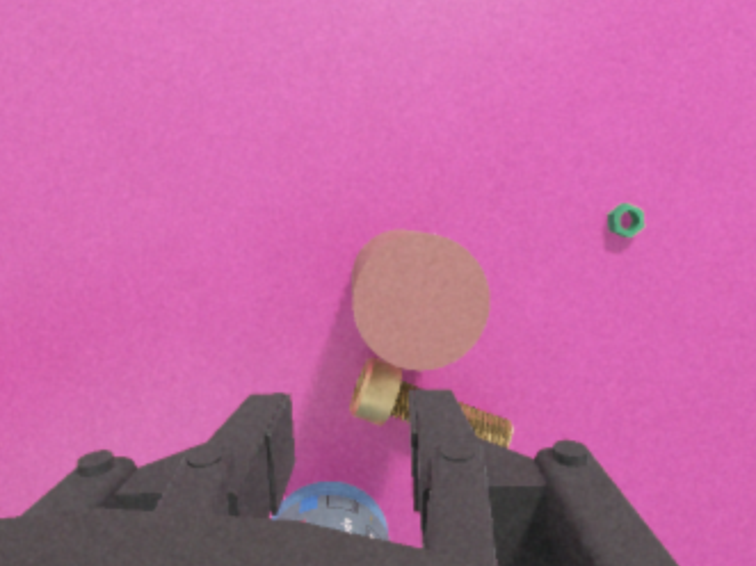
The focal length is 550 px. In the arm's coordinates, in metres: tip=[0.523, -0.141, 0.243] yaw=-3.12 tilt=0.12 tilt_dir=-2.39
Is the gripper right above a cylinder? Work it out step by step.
Cylinder: at (419, 300)
Where the gripper would land: (349, 294)
Gap right in the image: about 0.026 m
Gap up in the image: about 0.008 m
Image right, in the arm's axes = (cos(yaw), sin(yaw)) = (cos(-3.12), sin(-3.12)) = (-1.000, -0.022)
Image up, in the arm's axes = (-sin(yaw), cos(yaw)) = (0.022, -1.000)
Move = gap right * image right + gap up * image up = 0.026 * (-1.000, -0.022) + 0.008 * (0.022, -1.000) = (-0.026, -0.009) m
Target = tip + move = (0.523, -0.141) + (-0.026, -0.009) = (0.497, -0.150) m
Length of the move = sqrt((-0.026)^2 + (-0.009)^2) = 0.028 m
Lined up (within 0.02 m)? 0.028 >= 0.02, so no
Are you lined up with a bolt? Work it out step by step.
Bolt: at (393, 400)
Where the gripper would land: (349, 294)
Gap right in the image: about 0.020 m
Gap up in the image: about -0.048 m
Image right, in the arm's axes = (cos(yaw), sin(yaw)) = (cos(-3.12), sin(-3.12)) = (-1.000, -0.022)
Image up, in the arm's axes = (-sin(yaw), cos(yaw)) = (0.022, -1.000)
Move = gap right * image right + gap up * image up = 0.020 * (-1.000, -0.022) + (-0.048) * (0.022, -1.000) = (-0.021, 0.048) m
Target = tip + move = (0.523, -0.141) + (-0.021, 0.048) = (0.502, -0.093) m
Length of the move = sqrt((-0.021)^2 + 0.048^2) = 0.052 m
Lined up (within 0.02 m)? 0.052 >= 0.02, so no
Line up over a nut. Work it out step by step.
Nut: at (633, 220)
Where the gripper would land: (349, 294)
Gap right in the image: about 0.155 m
Gap up in the image: about 0.035 m
Image right, in the arm's axes = (cos(yaw), sin(yaw)) = (cos(-3.12), sin(-3.12)) = (-1.000, -0.022)
Image up, in the arm's axes = (-sin(yaw), cos(yaw)) = (0.022, -1.000)
Move = gap right * image right + gap up * image up = 0.155 * (-1.000, -0.022) + 0.035 * (0.022, -1.000) = (-0.154, -0.038) m
Target = tip + move = (0.523, -0.141) + (-0.154, -0.038) = (0.369, -0.179) m
Length of the move = sqrt((-0.154)^2 + (-0.038)^2) = 0.159 m
Lined up before moving (within 0.02 m)? 0.159 >= 0.02, so no
